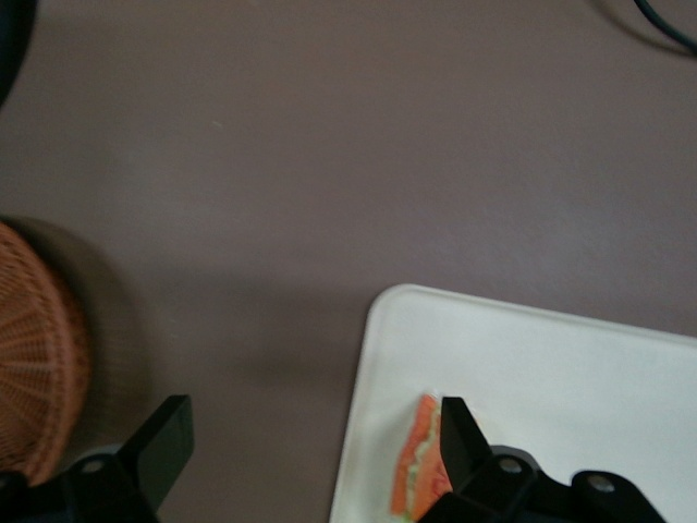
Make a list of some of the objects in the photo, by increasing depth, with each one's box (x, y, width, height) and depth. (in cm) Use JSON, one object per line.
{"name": "white tray", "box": [330, 285, 367, 238], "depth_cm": 34.3}
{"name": "brown wicker basket", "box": [0, 222, 90, 263], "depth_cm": 38.3}

